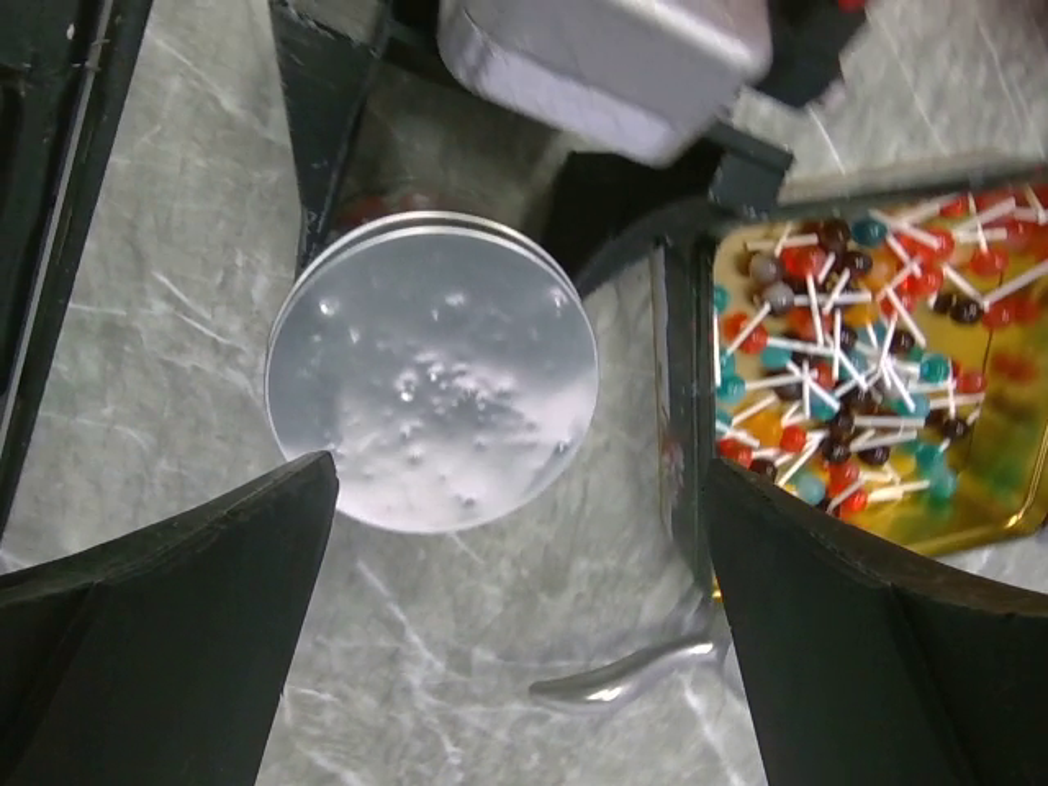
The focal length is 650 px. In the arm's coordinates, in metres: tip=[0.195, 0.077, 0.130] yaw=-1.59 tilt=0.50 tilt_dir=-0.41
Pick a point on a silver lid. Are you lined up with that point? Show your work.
Silver lid: at (431, 359)
Where the gripper would land: (501, 427)
Offset right in the picture ≈ -0.016 m
Offset up in the picture ≈ 0.020 m
Picture right, in the arm's axes = (cos(yaw), sin(yaw)) = (cos(-1.59), sin(-1.59)) = (-0.019, -1.000)
Picture up, in the arm's axes = (-sin(yaw), cos(yaw)) = (1.000, -0.019)
Move = offset right * picture right + offset up * picture up = -0.016 * (-0.019, -1.000) + 0.020 * (1.000, -0.019) = (0.020, 0.016) m
Target = tip + move = (0.195, 0.077) + (0.020, 0.016) = (0.215, 0.093) m
Distance to move = sqrt(0.020^2 + 0.016^2) = 0.026 m
Lined up (within 0.02 m)? 0.026 >= 0.02, so no
